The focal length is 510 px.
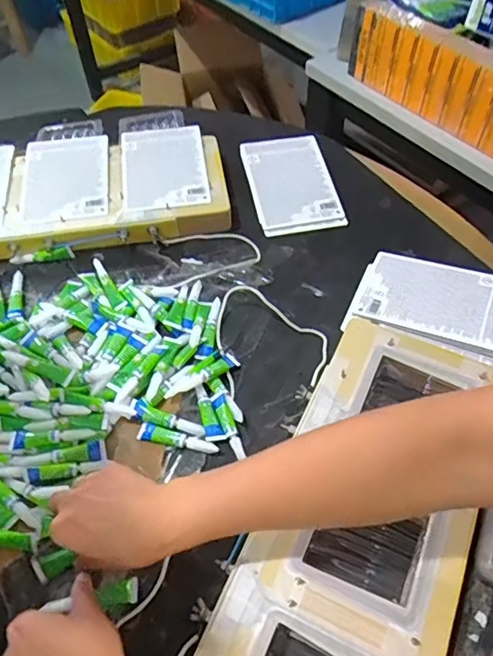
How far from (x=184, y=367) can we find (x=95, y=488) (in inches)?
6.85

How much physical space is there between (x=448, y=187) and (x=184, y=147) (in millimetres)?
449

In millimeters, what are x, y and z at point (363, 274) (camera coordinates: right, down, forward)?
(150, -69, 658)

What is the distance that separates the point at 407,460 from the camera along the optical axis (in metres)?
0.318

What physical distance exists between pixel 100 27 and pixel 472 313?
239.4 centimetres

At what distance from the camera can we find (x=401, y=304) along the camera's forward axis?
59.5cm

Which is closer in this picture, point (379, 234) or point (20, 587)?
point (20, 587)

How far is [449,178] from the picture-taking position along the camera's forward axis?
0.845 m

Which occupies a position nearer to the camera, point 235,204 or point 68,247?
point 68,247

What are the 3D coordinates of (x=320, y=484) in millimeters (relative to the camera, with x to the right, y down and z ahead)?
(49, 104, 340)

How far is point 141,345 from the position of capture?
1.846 ft

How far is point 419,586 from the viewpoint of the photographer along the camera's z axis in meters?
0.416

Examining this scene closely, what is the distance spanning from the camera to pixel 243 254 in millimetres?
667

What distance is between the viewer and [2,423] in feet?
1.702

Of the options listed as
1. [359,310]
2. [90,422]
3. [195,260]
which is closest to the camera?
[90,422]

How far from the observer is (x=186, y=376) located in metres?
0.544

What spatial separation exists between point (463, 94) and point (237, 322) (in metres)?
0.513

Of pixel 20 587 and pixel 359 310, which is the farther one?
pixel 359 310

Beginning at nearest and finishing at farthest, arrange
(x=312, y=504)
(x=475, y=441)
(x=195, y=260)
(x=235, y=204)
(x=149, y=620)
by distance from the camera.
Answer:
1. (x=475, y=441)
2. (x=312, y=504)
3. (x=149, y=620)
4. (x=195, y=260)
5. (x=235, y=204)

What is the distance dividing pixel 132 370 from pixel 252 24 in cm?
92.2

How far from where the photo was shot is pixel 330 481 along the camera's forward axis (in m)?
0.338

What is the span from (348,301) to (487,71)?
417 mm

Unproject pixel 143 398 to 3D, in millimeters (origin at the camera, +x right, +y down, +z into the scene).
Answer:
(-106, 73, 531)
